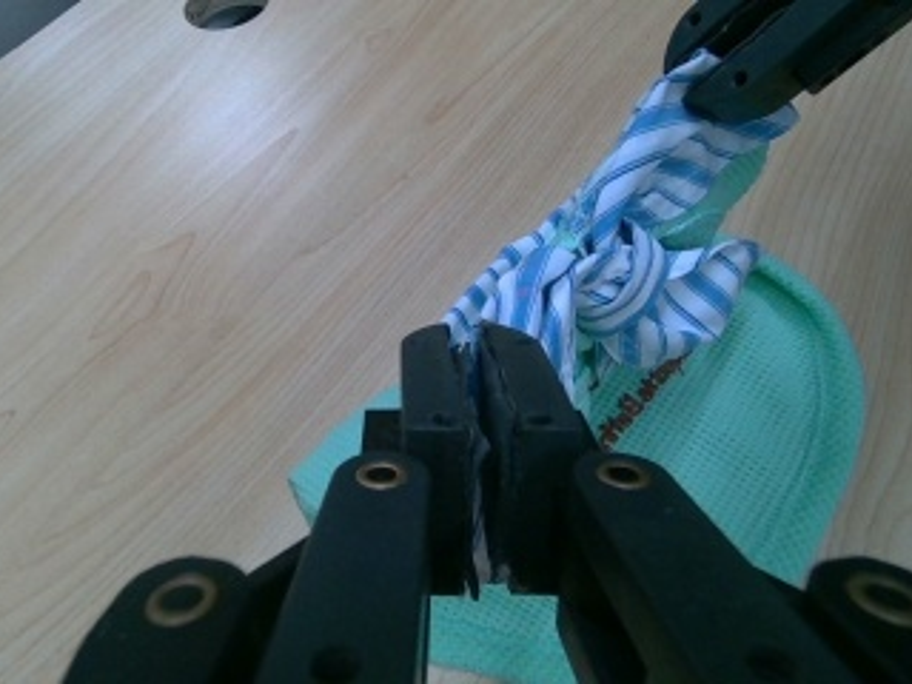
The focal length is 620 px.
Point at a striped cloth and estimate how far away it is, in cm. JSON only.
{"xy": [617, 300], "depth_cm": 14.0}
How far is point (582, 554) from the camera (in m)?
0.07
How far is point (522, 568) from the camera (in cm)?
7.9
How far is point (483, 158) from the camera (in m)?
0.27
